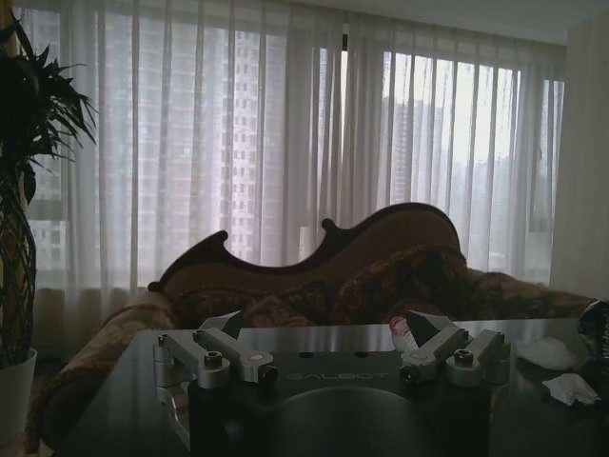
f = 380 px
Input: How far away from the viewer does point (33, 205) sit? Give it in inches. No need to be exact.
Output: 88 in.
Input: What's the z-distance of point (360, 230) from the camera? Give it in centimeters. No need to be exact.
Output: 204 cm.
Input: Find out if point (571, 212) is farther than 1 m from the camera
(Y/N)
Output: Y.
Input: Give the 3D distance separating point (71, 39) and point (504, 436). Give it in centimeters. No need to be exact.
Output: 275 cm.
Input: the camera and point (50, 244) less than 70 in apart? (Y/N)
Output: N.
